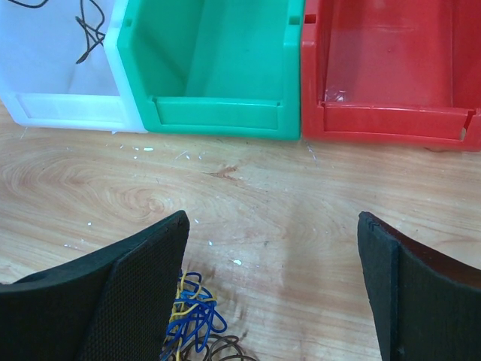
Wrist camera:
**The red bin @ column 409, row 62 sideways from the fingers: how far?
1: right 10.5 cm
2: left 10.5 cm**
1

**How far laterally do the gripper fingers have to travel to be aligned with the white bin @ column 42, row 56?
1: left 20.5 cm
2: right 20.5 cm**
1

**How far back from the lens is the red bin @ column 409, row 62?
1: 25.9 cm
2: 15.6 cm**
1

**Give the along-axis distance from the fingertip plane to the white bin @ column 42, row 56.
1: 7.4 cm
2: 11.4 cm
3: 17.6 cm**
3

